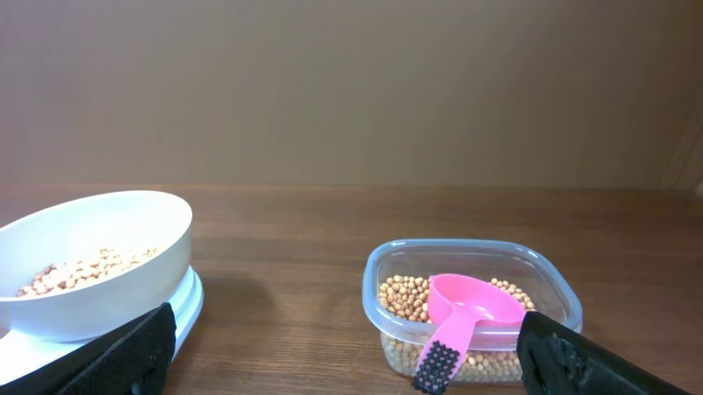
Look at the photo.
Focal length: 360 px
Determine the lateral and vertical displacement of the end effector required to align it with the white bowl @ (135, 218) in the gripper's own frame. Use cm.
left 22.9 cm, down 10.8 cm
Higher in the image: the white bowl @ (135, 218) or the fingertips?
the white bowl @ (135, 218)
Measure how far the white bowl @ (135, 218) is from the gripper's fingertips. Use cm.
36.4 cm
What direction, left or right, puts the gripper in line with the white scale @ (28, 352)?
left
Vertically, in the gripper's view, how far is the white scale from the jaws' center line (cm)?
down 15.7 cm
